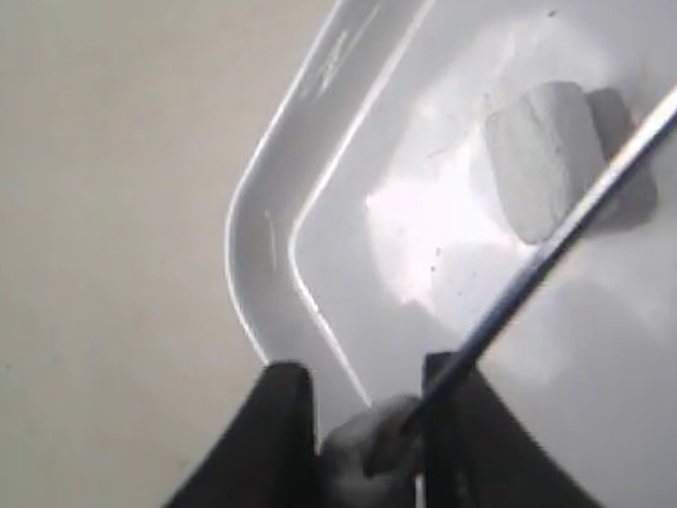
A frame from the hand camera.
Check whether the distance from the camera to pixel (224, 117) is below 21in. yes
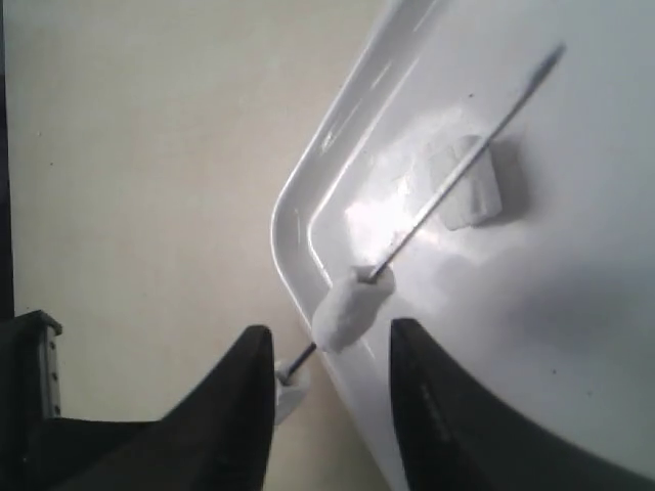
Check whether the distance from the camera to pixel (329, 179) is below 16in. yes
